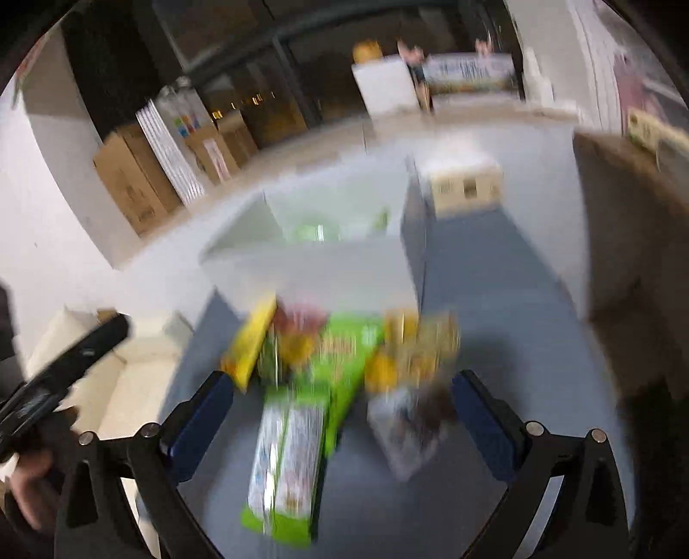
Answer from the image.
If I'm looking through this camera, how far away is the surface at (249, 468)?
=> I'd estimate 22.8 centimeters.
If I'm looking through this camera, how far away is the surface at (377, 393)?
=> I'd estimate 24.9 centimeters.
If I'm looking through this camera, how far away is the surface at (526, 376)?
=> I'd estimate 19.8 centimeters.
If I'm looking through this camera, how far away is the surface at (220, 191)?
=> I'd estimate 61.7 centimeters.
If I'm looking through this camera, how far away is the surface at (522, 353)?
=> I'd estimate 21.5 centimeters.
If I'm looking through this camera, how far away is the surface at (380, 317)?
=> I'd estimate 30.0 centimeters.
